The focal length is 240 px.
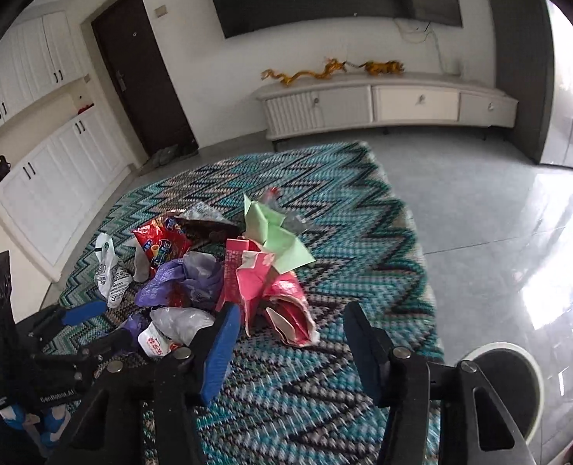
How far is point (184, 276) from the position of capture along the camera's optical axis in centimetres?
20.3

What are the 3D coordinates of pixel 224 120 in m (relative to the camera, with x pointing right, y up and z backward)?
(-0.443, 0.803, -1.536)

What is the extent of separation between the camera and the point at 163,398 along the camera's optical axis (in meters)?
0.050

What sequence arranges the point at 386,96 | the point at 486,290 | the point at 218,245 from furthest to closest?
1. the point at 386,96
2. the point at 486,290
3. the point at 218,245

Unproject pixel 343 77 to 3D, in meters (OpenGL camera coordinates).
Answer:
(0.330, 0.924, -1.165)

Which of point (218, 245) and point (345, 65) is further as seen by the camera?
point (345, 65)

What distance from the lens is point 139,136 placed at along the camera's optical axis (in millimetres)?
2139

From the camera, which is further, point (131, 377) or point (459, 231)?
point (459, 231)

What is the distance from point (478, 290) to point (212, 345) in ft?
2.698

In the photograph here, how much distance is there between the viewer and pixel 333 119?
124.8cm

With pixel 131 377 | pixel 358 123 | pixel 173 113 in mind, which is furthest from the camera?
pixel 173 113

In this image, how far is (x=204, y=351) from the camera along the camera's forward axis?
7.7 centimetres

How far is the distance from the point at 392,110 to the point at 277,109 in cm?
66.9

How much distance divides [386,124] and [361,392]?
1453 mm

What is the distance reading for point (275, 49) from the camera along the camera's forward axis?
1.151m

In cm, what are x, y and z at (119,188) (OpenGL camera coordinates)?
(-170.8, 48.1, -198.6)

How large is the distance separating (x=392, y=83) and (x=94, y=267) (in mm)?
1481

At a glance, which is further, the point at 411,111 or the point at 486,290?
the point at 411,111

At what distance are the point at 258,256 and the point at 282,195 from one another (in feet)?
0.500

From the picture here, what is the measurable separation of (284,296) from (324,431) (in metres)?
0.104

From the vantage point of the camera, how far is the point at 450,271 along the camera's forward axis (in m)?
0.650

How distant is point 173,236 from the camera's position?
244 millimetres

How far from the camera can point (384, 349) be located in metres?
0.074
